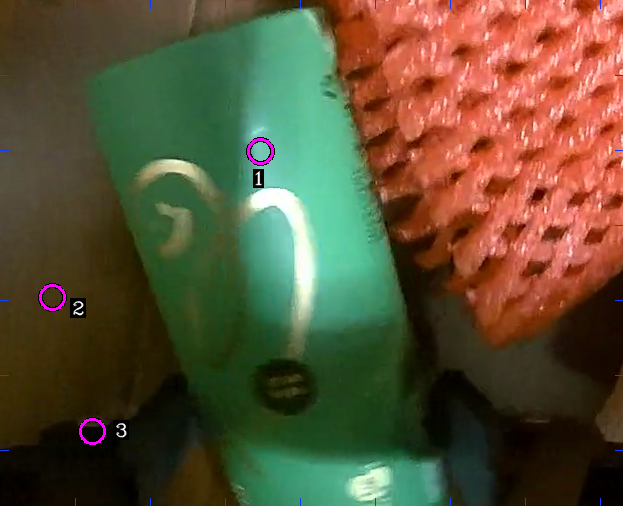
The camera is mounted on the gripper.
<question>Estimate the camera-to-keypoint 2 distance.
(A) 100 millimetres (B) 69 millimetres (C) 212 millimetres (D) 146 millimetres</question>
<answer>(D)</answer>
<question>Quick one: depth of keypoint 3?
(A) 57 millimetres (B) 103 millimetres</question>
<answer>(B)</answer>
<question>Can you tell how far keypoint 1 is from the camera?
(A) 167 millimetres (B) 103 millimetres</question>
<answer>(B)</answer>
